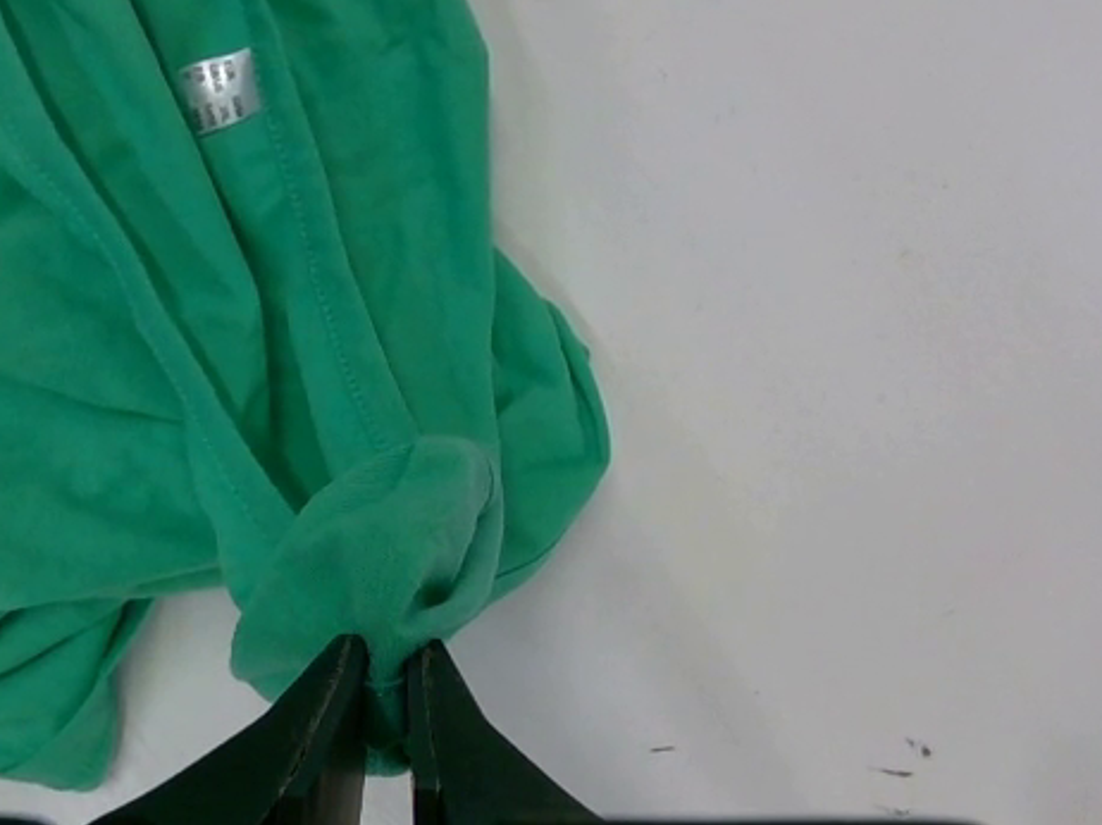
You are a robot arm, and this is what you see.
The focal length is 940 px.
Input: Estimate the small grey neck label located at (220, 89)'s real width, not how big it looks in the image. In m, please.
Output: Best guess: 0.016 m.
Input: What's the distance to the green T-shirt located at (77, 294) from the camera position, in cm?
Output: Depth: 19.9 cm.
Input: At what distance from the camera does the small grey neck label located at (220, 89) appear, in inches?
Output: About 8.1 in.
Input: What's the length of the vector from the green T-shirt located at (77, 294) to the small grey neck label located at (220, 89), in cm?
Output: My estimate is 5.6 cm.
